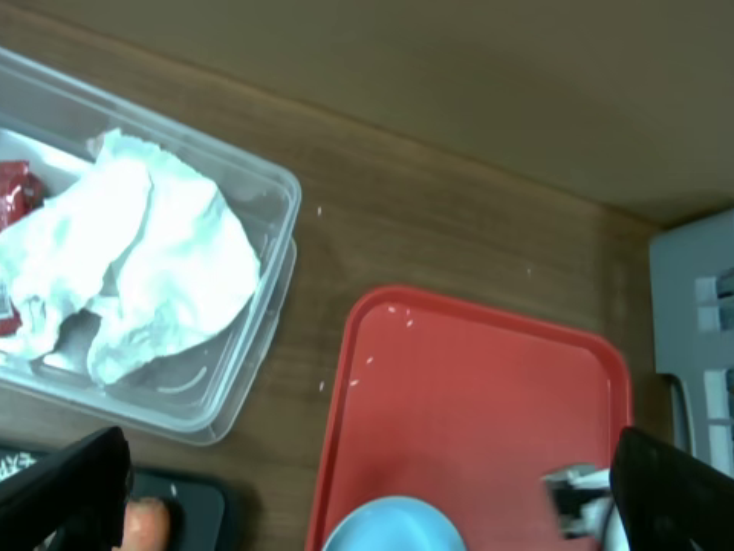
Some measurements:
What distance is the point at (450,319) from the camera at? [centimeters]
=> Around 46.8cm.
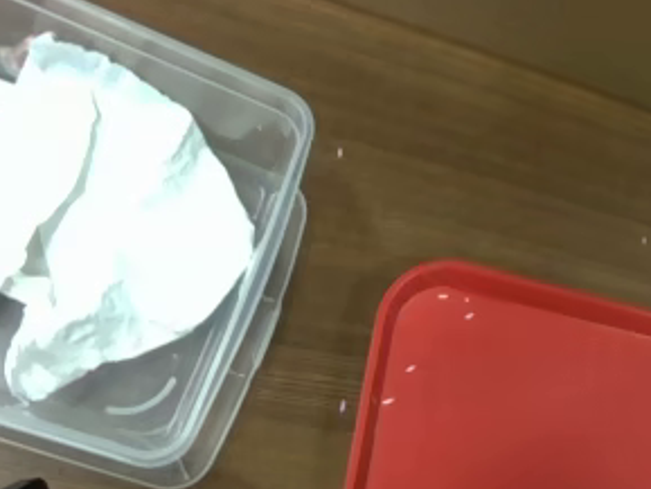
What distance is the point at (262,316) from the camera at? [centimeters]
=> Around 43.4cm.
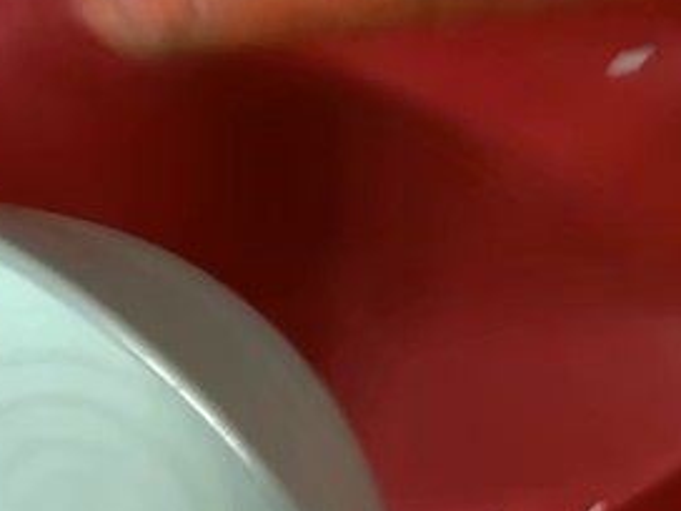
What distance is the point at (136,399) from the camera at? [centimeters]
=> Around 11.3cm.
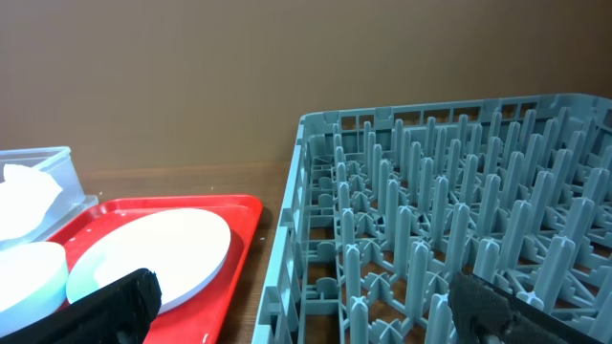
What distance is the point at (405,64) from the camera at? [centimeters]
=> Around 53.2cm.
